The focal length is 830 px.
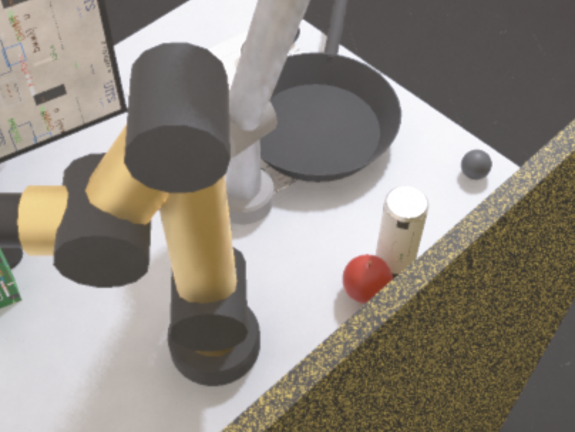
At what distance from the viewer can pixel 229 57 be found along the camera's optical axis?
1325 mm

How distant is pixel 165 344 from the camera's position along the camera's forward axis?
1026 millimetres

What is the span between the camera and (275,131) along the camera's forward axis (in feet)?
4.028

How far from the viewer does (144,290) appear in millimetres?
1072

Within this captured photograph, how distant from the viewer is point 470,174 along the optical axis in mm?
1162

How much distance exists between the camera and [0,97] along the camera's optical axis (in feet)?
3.210

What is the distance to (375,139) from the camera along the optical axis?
122.1cm

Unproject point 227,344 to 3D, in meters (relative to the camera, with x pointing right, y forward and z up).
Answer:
(-0.068, 0.926, -0.143)

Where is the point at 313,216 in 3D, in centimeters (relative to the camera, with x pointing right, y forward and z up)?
(3.6, 114.5, 0.0)

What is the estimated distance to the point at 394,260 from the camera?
104.7 cm

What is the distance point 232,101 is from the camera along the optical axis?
95.6cm
